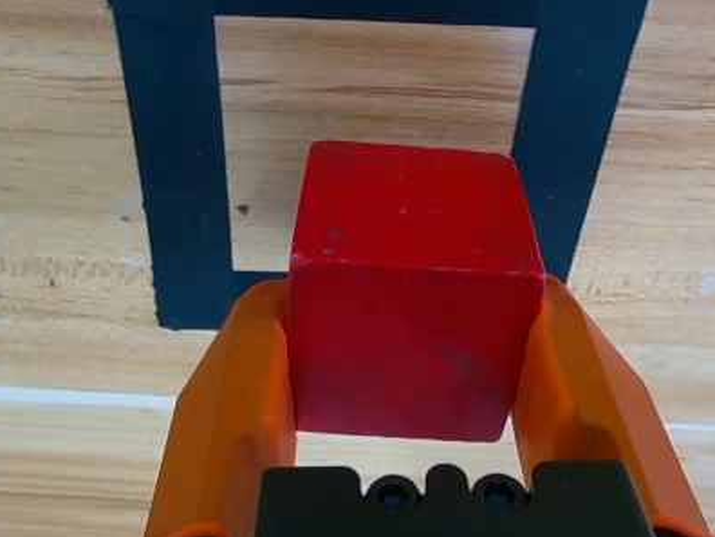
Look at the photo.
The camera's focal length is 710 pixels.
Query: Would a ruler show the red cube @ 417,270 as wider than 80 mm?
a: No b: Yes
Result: a
